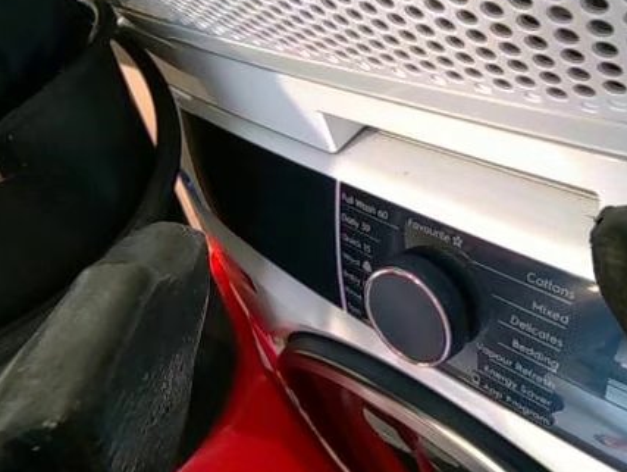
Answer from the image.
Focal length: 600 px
the spot at pixel x=438, y=385 to the dial @ x=416, y=312 dist: 7.6 cm
the spot at pixel x=473, y=52 to the spot at pixel x=55, y=161 dist: 19.6 cm
the spot at pixel x=11, y=186 to the spot at pixel x=306, y=128 dist: 12.8 cm
the spot at pixel x=535, y=234 to the spot at pixel x=33, y=21 dist: 21.7 cm
depth to the spot at pixel x=438, y=385: 30.2 cm
